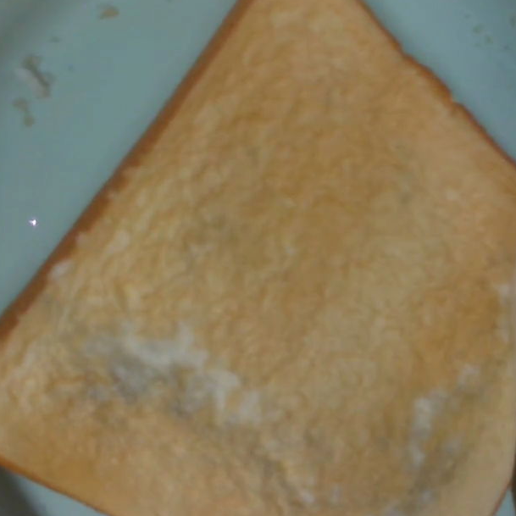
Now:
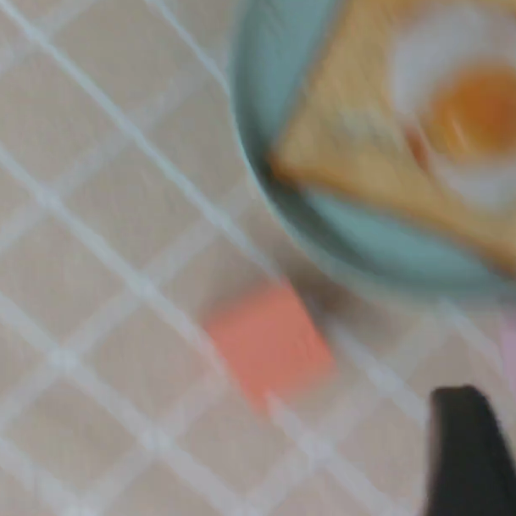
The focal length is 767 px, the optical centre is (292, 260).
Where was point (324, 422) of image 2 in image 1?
out of view
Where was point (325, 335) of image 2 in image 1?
out of view
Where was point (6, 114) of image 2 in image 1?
out of view
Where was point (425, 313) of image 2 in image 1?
out of view
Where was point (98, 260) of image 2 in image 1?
out of view
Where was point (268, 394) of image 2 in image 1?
out of view
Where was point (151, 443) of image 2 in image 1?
out of view
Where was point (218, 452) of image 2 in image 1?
out of view
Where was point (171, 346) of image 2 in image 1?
out of view
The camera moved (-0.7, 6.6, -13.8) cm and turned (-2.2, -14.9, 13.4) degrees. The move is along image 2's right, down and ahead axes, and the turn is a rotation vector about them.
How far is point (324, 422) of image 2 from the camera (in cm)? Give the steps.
Match in image 1: out of view, so can't triangulate
Depth by eye ≈ 30.6 cm
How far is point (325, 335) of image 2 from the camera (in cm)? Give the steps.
Match in image 1: out of view, so can't triangulate
Depth by eye ≈ 30.5 cm
